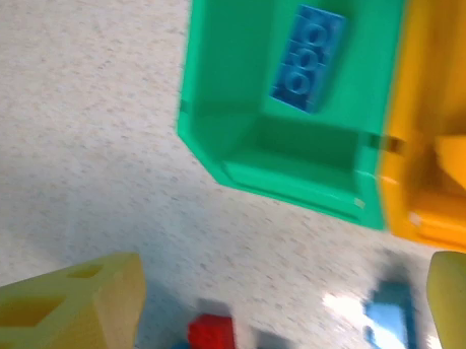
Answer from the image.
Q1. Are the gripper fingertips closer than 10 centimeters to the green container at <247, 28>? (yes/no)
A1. no

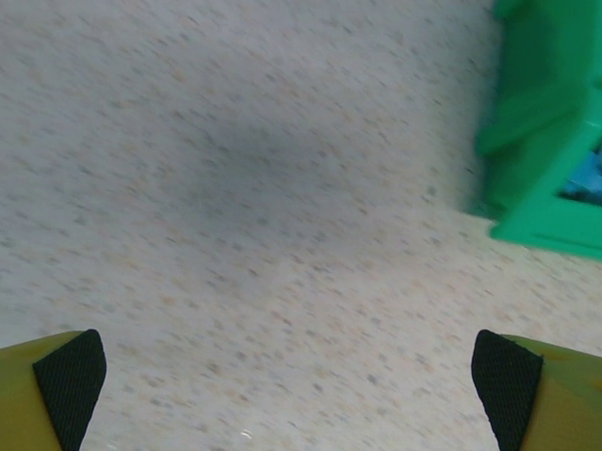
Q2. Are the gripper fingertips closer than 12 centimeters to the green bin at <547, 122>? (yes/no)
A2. no

